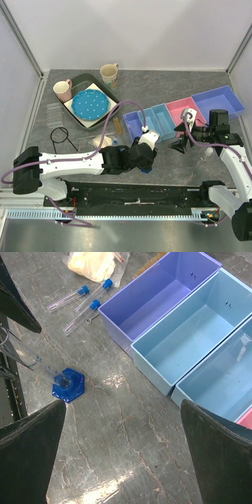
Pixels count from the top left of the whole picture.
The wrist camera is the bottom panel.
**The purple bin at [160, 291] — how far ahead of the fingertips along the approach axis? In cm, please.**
Approx. 26.9 cm.

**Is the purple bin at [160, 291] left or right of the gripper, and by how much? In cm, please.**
I'd say 6.6 cm to the right.

